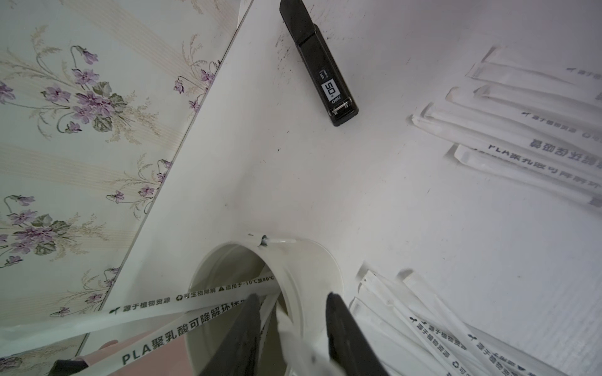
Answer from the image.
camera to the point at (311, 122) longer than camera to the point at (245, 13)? no
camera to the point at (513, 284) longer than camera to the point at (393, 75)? no
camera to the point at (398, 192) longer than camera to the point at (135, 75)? no
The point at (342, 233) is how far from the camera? 22.9 cm
